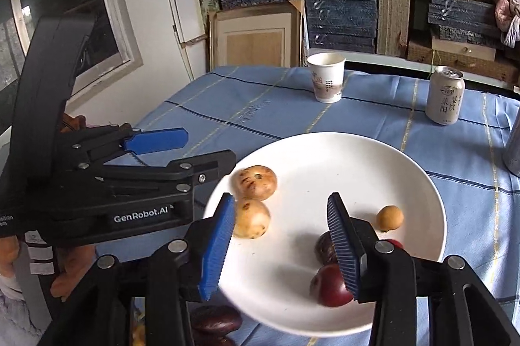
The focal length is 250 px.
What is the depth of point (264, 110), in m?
0.489
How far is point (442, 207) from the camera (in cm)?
21.5
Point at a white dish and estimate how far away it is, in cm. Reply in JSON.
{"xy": [268, 272], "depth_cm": 22.1}
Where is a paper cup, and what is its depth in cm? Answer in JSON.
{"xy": [327, 66], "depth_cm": 43.1}
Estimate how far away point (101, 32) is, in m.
1.045
